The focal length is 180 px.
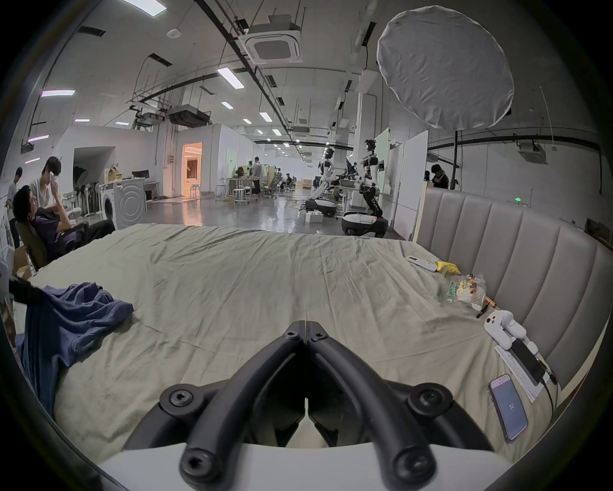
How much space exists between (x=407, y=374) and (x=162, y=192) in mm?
8121

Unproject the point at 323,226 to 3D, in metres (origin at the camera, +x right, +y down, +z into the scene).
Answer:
(0.309, -0.356, 3.310)

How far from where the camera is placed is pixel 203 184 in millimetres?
6190

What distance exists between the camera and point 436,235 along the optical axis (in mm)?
786

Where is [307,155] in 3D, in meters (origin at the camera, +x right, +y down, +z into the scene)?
(0.020, -3.504, 6.521)

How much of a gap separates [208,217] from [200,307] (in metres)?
3.92

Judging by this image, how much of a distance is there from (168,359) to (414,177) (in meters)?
3.16

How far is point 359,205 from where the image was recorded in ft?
15.49

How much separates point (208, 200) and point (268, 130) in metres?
3.81

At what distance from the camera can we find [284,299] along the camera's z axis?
433mm

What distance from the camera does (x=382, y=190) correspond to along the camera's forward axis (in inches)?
130.49

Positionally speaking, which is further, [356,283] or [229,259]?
[229,259]

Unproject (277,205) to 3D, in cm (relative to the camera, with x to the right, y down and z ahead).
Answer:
(-84.8, -118.8, 519.9)

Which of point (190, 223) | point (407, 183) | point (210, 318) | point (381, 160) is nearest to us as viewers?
point (210, 318)

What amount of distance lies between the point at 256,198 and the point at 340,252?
18.633 feet

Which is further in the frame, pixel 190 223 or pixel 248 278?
pixel 190 223

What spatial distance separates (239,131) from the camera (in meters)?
6.46

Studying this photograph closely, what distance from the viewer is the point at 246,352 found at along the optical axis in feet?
0.90

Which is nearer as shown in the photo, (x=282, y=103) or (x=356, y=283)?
(x=356, y=283)

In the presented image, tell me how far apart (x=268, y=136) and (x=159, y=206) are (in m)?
4.99

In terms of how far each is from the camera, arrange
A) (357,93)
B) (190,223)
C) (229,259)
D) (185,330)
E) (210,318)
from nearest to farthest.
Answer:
(185,330)
(210,318)
(229,259)
(190,223)
(357,93)

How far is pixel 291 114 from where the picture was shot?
636.2cm

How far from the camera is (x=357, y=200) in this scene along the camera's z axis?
4.59m
